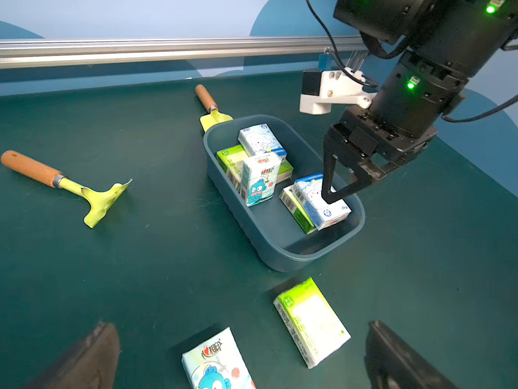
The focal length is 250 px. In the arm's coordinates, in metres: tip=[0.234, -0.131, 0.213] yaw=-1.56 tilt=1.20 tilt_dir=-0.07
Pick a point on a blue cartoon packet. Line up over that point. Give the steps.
Blue cartoon packet: at (213, 363)
Going straight down, the gripper lands at: (206, 378)
Offset right in the picture: about 0.005 m
Offset up in the picture: about 0.011 m
Picture right, in the arm's axes = (cos(yaw), sin(yaw)) = (cos(-1.56), sin(-1.56)) = (0.011, -1.000)
Picture up, in the arm's axes = (-sin(yaw), cos(yaw)) = (1.000, 0.011)
Move = offset right * picture right + offset up * picture up = 0.005 * (0.011, -1.000) + 0.011 * (1.000, 0.011) = (0.011, -0.005) m
New position = tip + move = (0.234, -0.131) + (0.011, -0.005) = (0.245, -0.136) m
Distance to move = sqrt(0.011^2 + (-0.005)^2) = 0.012 m
Lined up already (within 0.02 m)? 0.012 < 0.02, so yes
